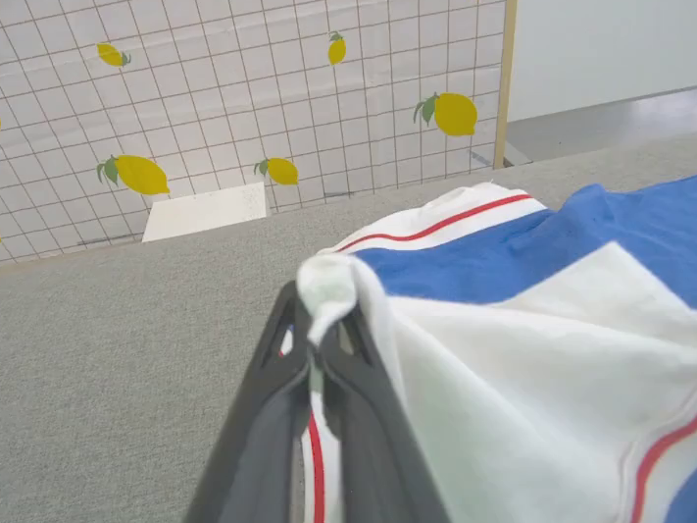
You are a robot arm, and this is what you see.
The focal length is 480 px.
Prompt: If I'm looking through this camera, how far away is point (217, 346)?
(A) 29.2cm (B) 44.9cm
Response: A

Prompt: Camera-to-point (263, 140) range?
(A) 126.7cm (B) 87.7cm
Response: B

Prompt: Is it point (524, 82) or point (466, 235) that's farther from the camera?
(A) point (524, 82) (B) point (466, 235)
Response: A

